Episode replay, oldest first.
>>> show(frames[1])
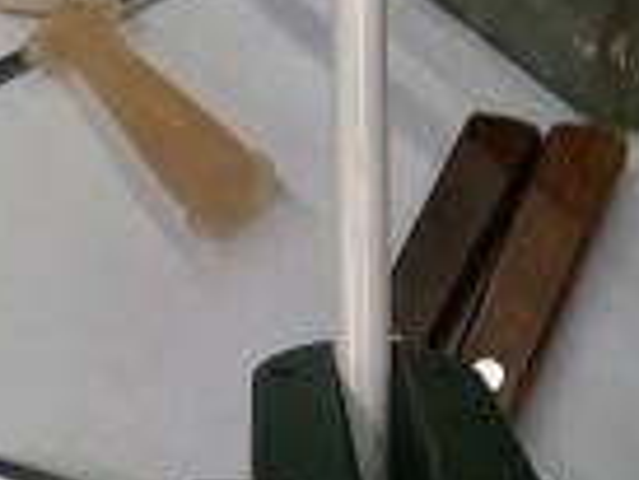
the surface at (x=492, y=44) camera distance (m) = 0.24
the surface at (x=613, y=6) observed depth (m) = 0.20
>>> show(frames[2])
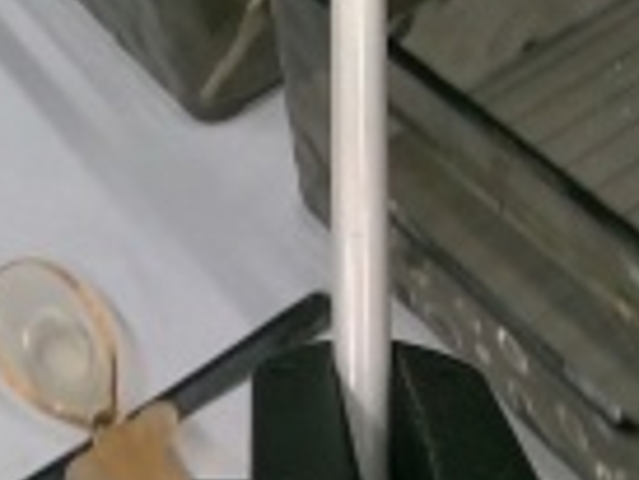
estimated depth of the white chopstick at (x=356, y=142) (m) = 0.10
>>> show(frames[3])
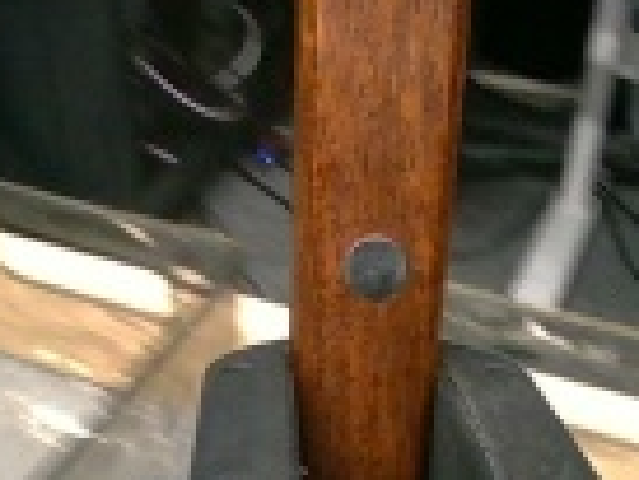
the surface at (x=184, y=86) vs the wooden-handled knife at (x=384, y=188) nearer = wooden-handled knife at (x=384, y=188)
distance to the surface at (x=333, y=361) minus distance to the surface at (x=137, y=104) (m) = -1.42
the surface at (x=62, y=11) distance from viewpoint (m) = 1.40
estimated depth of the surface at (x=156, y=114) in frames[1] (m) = 0.22
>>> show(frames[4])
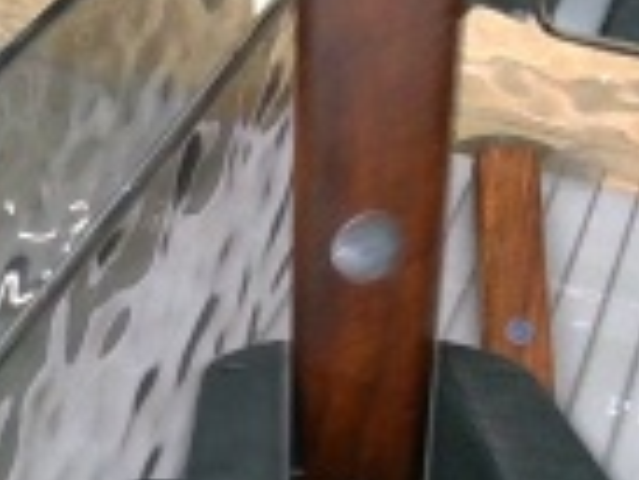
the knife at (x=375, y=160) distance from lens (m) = 0.08
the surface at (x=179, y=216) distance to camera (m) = 0.18
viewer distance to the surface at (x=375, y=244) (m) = 0.08
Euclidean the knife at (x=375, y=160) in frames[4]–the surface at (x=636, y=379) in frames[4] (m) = 0.16
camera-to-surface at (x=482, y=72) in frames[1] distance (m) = 0.23
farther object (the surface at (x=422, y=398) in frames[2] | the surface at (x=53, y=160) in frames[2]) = surface at (x=53, y=160) in frames[2]
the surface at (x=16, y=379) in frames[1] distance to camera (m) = 0.20
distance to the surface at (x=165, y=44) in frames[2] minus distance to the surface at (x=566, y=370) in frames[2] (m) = 0.09
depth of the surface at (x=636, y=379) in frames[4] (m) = 0.22
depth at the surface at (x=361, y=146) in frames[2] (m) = 0.10
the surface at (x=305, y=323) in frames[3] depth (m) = 0.09
